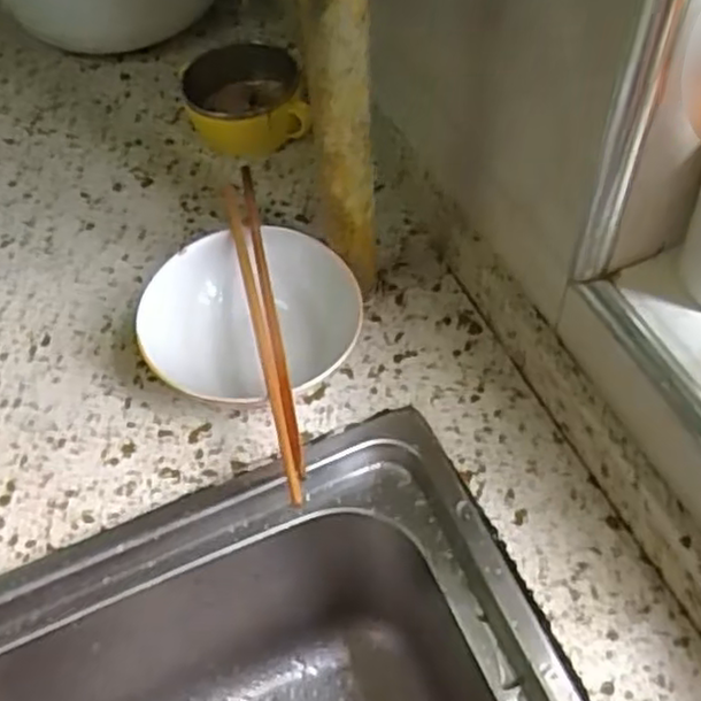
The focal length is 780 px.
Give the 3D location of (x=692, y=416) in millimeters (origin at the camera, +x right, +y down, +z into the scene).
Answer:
(166, 31, 387)

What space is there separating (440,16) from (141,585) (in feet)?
1.662

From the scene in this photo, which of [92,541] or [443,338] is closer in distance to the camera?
[92,541]

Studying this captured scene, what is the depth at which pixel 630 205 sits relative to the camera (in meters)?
0.382

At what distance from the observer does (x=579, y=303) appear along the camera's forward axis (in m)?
0.436

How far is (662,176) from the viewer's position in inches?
14.58

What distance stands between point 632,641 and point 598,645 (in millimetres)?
18

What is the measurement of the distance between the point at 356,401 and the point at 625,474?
167 millimetres

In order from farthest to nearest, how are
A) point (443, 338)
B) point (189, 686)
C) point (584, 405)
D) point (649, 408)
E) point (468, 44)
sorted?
point (468, 44), point (189, 686), point (443, 338), point (584, 405), point (649, 408)

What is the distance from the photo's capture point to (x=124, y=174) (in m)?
0.635

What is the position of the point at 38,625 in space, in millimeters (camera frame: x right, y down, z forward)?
(-173, 151, 453)

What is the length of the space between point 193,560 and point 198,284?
16.5 cm

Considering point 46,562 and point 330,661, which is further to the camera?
point 330,661

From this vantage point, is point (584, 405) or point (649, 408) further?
point (584, 405)

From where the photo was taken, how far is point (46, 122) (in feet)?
2.218

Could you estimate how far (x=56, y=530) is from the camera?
47.3 cm

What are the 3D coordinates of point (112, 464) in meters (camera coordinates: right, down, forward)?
(-0.147, 0.069, 0.495)

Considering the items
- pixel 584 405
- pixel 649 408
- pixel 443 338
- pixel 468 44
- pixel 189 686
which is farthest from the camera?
pixel 468 44

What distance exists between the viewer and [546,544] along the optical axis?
1.483 feet

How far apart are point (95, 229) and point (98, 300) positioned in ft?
0.236

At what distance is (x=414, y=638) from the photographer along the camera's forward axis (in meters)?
0.593

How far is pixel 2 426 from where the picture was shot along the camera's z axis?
513 millimetres

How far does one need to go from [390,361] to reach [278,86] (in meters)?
0.271
